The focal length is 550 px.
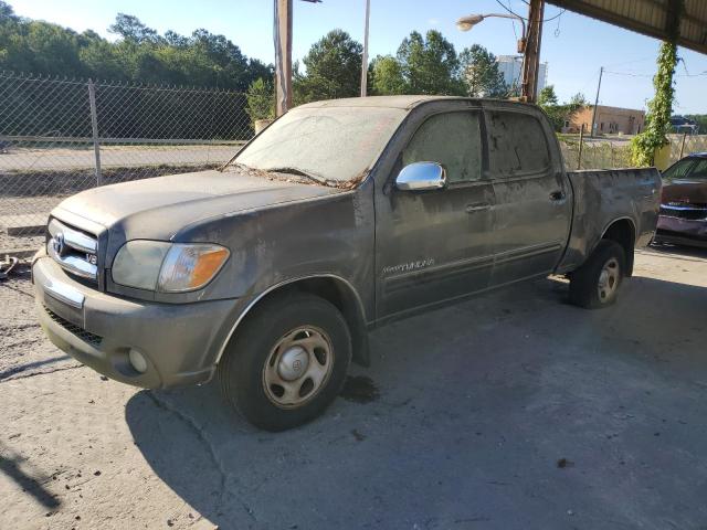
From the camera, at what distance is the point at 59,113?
26.7 meters

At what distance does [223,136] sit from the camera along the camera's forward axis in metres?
28.6

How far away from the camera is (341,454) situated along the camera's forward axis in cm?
311

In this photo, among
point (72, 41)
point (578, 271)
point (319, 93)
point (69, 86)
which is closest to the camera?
point (578, 271)

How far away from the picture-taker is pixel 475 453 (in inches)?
124

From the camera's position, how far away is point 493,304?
5926mm

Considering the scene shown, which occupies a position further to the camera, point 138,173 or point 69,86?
point 69,86

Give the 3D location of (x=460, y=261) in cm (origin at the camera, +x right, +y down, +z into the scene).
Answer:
(78, -3, 405)

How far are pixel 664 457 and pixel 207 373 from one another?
2.60 meters

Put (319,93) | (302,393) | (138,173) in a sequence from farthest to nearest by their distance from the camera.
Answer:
1. (319,93)
2. (138,173)
3. (302,393)

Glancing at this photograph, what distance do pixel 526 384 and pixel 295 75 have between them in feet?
196

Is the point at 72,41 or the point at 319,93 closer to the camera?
the point at 72,41

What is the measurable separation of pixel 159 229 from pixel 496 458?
2203 mm

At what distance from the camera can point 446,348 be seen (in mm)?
4688

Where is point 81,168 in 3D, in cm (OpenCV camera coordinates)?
(-799, -284, 1623)

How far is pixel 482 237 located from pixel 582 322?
1938 millimetres

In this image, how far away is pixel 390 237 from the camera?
11.6 ft

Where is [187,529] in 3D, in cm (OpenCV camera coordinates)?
(-75, 120, 250)

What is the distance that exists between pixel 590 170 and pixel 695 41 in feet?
47.4

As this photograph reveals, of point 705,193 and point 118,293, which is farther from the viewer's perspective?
point 705,193

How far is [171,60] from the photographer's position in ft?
185

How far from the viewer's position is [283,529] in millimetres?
2516

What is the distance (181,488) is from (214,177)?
2114 mm
